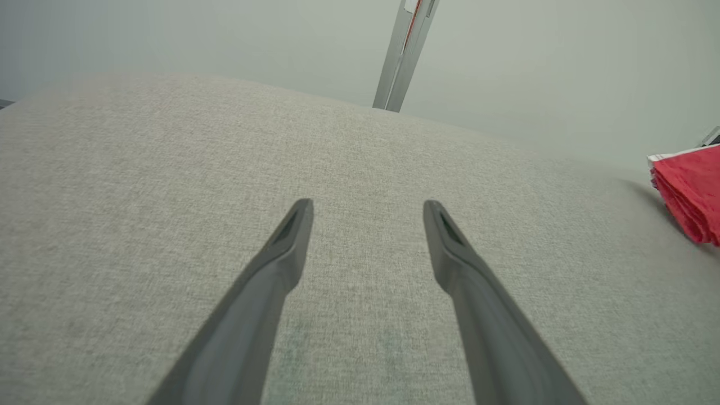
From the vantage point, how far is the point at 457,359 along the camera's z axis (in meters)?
0.15

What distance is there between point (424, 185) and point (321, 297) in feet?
0.48

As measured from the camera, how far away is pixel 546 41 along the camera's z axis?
0.61 m

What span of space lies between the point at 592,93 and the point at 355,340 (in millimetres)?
876

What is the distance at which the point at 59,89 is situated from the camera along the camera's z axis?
26.7cm

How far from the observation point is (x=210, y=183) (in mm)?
199

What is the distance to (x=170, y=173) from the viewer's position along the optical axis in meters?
0.20

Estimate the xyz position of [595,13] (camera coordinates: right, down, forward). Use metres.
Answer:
(0.519, -0.392, 0.574)

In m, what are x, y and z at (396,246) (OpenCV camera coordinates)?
(0.026, 0.039, 0.193)

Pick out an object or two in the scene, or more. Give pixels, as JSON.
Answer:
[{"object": "garment", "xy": [689, 191]}]

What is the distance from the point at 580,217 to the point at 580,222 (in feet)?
0.04

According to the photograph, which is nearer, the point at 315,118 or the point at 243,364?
the point at 243,364

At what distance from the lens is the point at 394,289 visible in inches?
6.62

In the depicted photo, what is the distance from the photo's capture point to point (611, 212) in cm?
30.6

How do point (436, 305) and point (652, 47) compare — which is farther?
point (652, 47)

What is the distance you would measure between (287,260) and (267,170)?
0.16 m

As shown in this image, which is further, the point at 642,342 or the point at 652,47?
the point at 652,47

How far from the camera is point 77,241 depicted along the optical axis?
0.15 m
